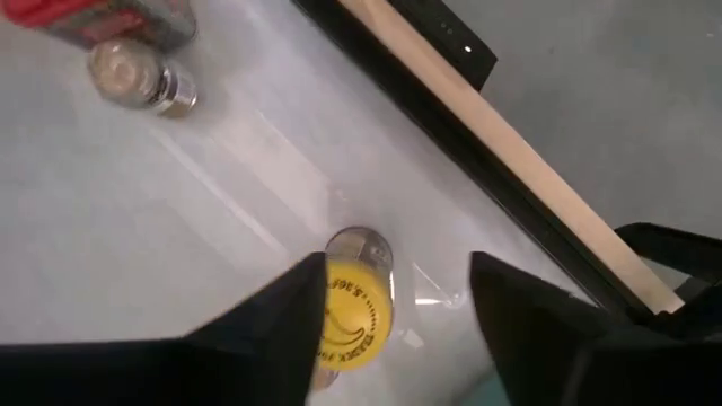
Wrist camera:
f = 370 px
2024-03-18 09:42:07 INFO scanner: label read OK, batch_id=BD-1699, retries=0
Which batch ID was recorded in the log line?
BD-1699
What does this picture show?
A gripper's dark fingers reach toward a few small containers on a pale, shiny surface, with a wooden strip edged in black running diagonally nearby.
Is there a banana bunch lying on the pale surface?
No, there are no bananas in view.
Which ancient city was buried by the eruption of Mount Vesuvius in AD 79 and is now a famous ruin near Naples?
Pompeii
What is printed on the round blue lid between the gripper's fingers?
The round lid between the fingers is yellow, not blue, and it has dark lettering and a curved dark mark on it.
Order the yellow-lidded jar near (358, 307) and the spot at (448, 365) by distance to the camera: which is closest?
The nearer one is the yellow-lidded jar near (358, 307).
is the spot at (593, 323) closer than 3 centimeters to the camera
no
Check whether the distance from the camera to the spot at (79, 336) is below 10 centimeters.
no
